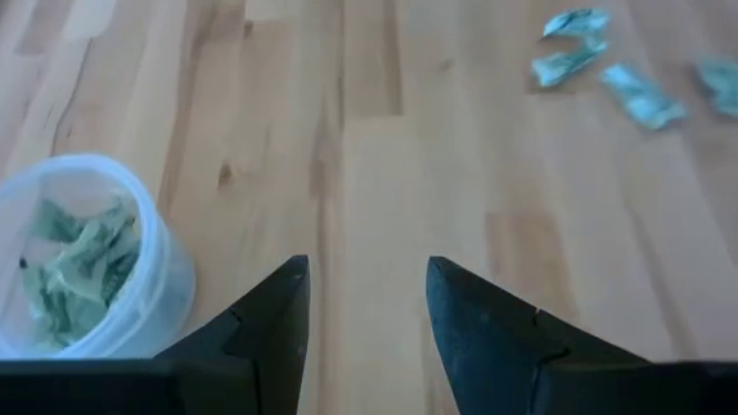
From the lens, the paper at 652,108 is about 27.0 cm away.
Based on the photo, the length of the paper at 652,108 is estimated at 5.3 cm.
